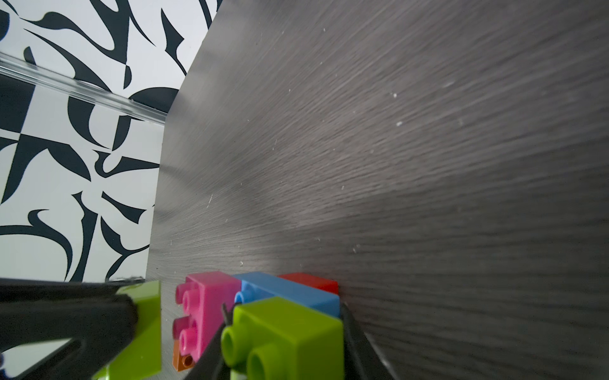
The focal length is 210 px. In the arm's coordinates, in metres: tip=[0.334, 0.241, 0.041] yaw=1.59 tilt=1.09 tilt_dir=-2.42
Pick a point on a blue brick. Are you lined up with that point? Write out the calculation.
Blue brick: pixel (324, 300)
Going straight down, the gripper lands at: (336, 305)
Offset right in the picture ≈ 0.019 m (measured in the arm's xy plane; from this camera angle, the point appears left of the landing spot)
Offset up in the picture ≈ 0.008 m
Picture right, in the arm's axes = (cos(yaw), sin(yaw)) = (cos(1.59), sin(1.59)) = (-0.019, 1.000)
Picture up, in the arm's axes = (-sin(yaw), cos(yaw)) = (-1.000, -0.019)
Move = offset right × picture right + offset up × picture up = 0.019 × (-0.019, 1.000) + 0.008 × (-1.000, -0.019) = (-0.008, 0.019) m
Target = tip + move = (0.334, 0.241) + (-0.008, 0.019) = (0.326, 0.260) m
Length of the move = √((-0.008)² + 0.019²) = 0.021 m
Lined up (within 0.02 m)? 0.021 ≥ 0.02, so no
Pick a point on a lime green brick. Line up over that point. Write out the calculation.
Lime green brick: pixel (136, 363)
Going straight down, the gripper lands at: (336, 305)
Offset right in the picture ≈ -0.037 m
Offset up in the picture ≈ -0.017 m
Picture right, in the arm's axes = (cos(yaw), sin(yaw)) = (cos(1.59), sin(1.59)) = (-0.019, 1.000)
Picture up, in the arm's axes = (-sin(yaw), cos(yaw)) = (-1.000, -0.019)
Move = offset right × picture right + offset up × picture up = -0.037 × (-0.019, 1.000) + (-0.017) × (-1.000, -0.019) = (0.018, -0.037) m
Target = tip + move = (0.334, 0.241) + (0.018, -0.037) = (0.352, 0.204) m
Length of the move = √(0.018² + (-0.037)²) = 0.041 m
Lined up to begin with (within 0.02 m)? 0.041 ≥ 0.02, so no
